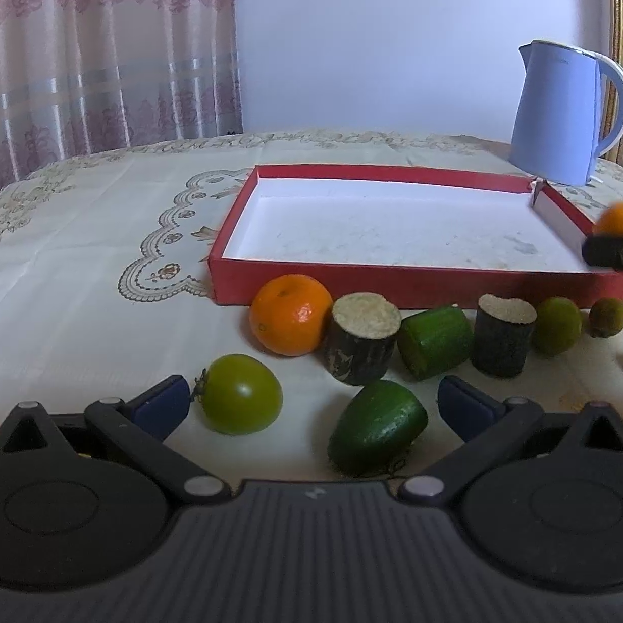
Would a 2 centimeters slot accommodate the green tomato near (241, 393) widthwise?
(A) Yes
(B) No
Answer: B
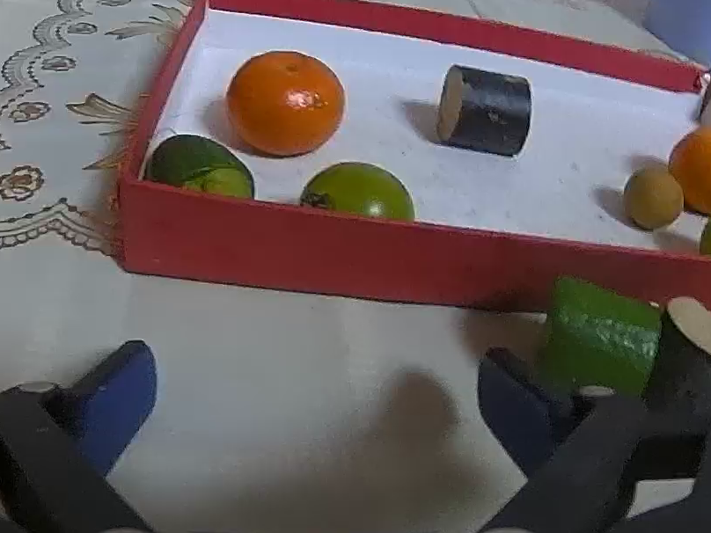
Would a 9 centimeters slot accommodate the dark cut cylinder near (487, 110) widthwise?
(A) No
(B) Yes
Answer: B
